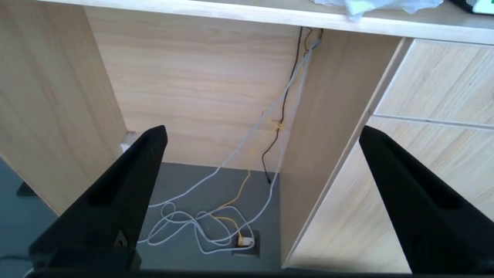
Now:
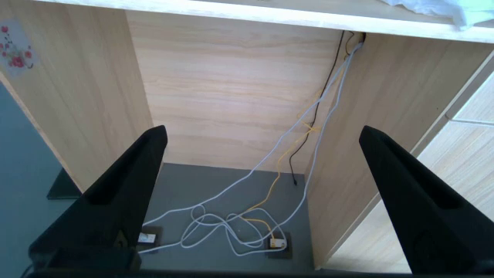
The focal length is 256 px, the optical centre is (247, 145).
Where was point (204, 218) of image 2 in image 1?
[173, 216]
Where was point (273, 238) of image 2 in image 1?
[241, 236]
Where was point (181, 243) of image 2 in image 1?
[147, 240]
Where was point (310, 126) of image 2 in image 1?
[278, 123]
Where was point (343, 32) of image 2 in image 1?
[301, 29]
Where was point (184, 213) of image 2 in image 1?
[154, 210]
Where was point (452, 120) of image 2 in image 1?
[373, 115]
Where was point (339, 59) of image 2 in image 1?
[299, 55]
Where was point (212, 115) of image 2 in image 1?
[181, 112]
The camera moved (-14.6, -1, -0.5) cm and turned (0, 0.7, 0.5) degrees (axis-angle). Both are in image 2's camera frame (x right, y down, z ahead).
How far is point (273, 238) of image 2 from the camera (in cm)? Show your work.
In image 1: (241, 236)
Lens distortion: small
With the camera's turn undone = (241, 236) rotated by (0, -0.7, -0.5) degrees = (239, 236)
Parallax in x = 239 - 273 = -34 px
Pixels from centre = 239 - 247 = -8 px
Depth = (focal length * move right - pixels from centre * move ahead) / parallax = (256 * (-14.6) - (-8) * (-0.5)) / (-34) = (-3737.6 - 4) / (-34) = -3741.6 / (-34) = 110.0 cm
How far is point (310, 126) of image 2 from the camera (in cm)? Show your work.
In image 1: (278, 123)
Lens distortion: small
With the camera's turn undone = (278, 123) rotated by (0, -0.7, -0.5) degrees = (275, 123)
Parallax in x = 275 - 310 = -35 px
Pixels from centre = 275 - 247 = 28 px
Depth = (focal length * move right - pixels from centre * move ahead) / parallax = (256 * (-14.6) - 28 * (-0.5)) / (-35) = (-3737.6 - (-14)) / (-35) = -3723.6 / (-35) = 106.4 cm
